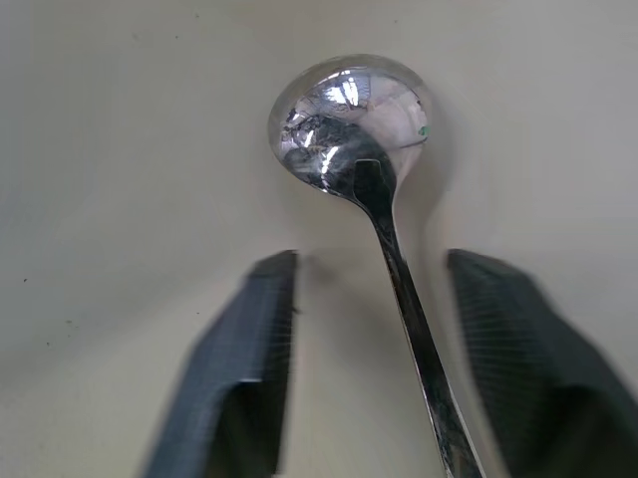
Quick one: depth of the metal spoon at (354, 123)? I need it in cm. Tell me briefly. -> The estimated depth of the metal spoon at (354, 123) from the camera is 10.3 centimeters.
Quick one: depth of pixel (464, 193)? I need it in cm. Tell me briefly. -> The estimated depth of pixel (464, 193) from the camera is 10.8 centimeters.
Quick one: depth of pixel (520, 214)? I need it in cm. Tell me briefly. -> The estimated depth of pixel (520, 214) from the camera is 10.6 centimeters.
Quick one: depth of pixel (239, 305)? I need it in cm. Tell me briefly. -> The estimated depth of pixel (239, 305) from the camera is 7.3 centimeters.
Quick one: depth of pixel (249, 227)? I need it in cm. Tell me briefly. -> The estimated depth of pixel (249, 227) from the camera is 11.3 centimeters.
Quick one: depth of pixel (394, 55)? I need it in cm. Tell me briefly. -> The estimated depth of pixel (394, 55) from the camera is 11.6 centimeters.
Checking: how far is pixel (472, 298) from my camera right now? I need it in cm. Tell me briefly. -> Pixel (472, 298) is at a depth of 8.3 centimeters.
Find out if pixel (467, 234) is farther than 20 centimeters from the camera -> no
